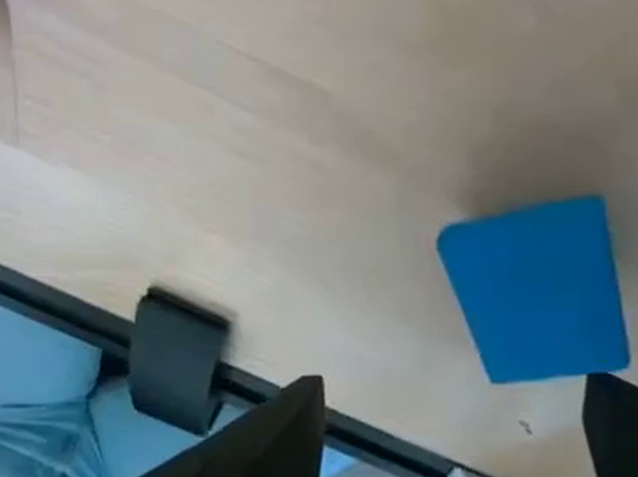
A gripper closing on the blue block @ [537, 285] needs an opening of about 0.03 meters.
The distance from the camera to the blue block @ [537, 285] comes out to 0.11 meters.
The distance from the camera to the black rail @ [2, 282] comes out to 0.18 meters.
